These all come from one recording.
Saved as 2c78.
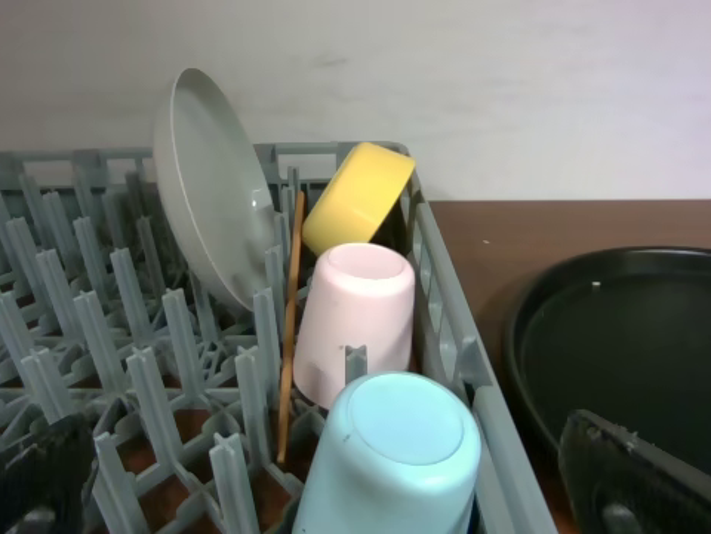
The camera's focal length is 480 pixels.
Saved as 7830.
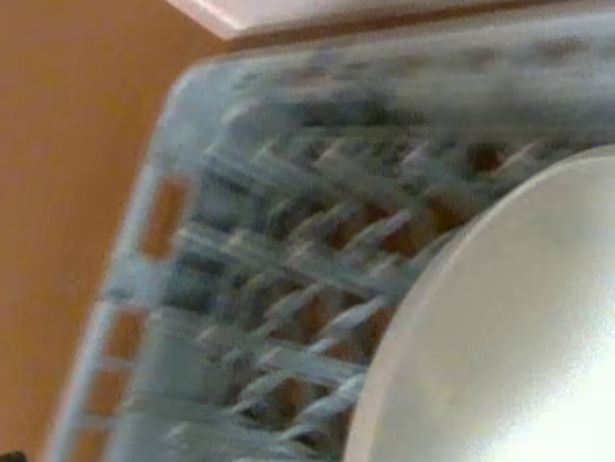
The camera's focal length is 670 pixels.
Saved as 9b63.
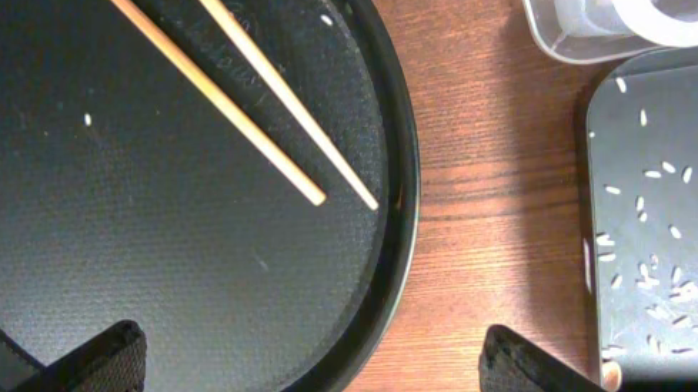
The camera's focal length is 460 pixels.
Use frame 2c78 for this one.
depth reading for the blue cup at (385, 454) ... 16.6 cm.
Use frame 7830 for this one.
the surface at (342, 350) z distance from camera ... 38.8 cm.
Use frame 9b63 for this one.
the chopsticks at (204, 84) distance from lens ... 24.6 cm.
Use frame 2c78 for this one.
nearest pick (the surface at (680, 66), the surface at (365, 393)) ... The surface at (365, 393).
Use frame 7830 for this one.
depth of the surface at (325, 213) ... 41.5 cm.
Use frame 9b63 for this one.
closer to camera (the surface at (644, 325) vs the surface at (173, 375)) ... The surface at (644, 325).
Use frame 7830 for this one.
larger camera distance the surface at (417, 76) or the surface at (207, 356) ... The surface at (207, 356).
